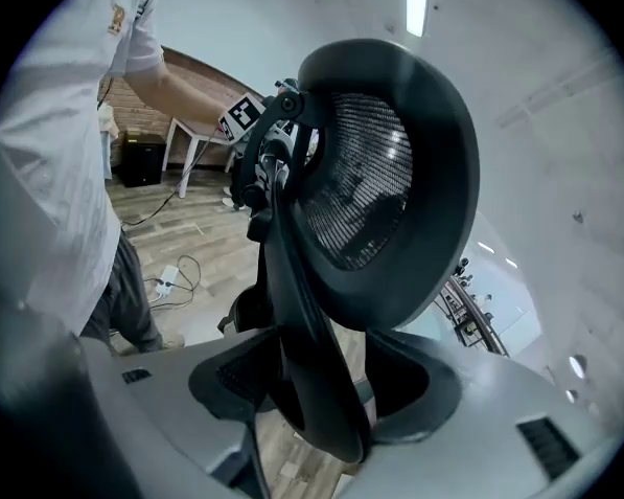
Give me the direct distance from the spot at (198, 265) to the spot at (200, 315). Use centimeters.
51.1 cm
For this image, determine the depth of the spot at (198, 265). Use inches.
53.2 in
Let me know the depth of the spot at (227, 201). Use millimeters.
2212 mm
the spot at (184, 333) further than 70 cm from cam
yes
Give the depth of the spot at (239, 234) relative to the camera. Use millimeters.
1959 mm
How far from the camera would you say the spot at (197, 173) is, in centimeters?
229.3 cm
